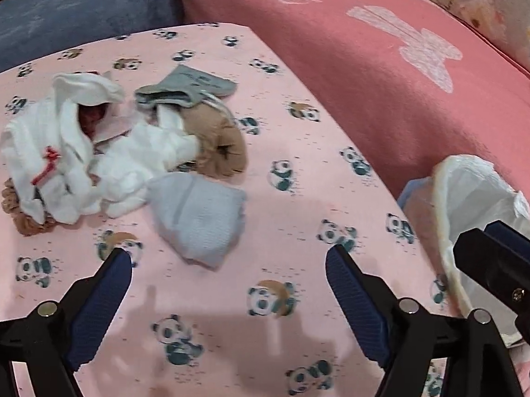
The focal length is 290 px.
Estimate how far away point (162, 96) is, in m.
0.25
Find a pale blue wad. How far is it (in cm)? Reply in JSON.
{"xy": [200, 216], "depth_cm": 17.2}
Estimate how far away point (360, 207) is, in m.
0.23
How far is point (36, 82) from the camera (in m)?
0.28
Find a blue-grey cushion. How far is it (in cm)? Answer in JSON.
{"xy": [38, 22], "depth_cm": 41.3}
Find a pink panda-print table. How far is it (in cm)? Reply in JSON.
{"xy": [214, 355], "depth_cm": 15.8}
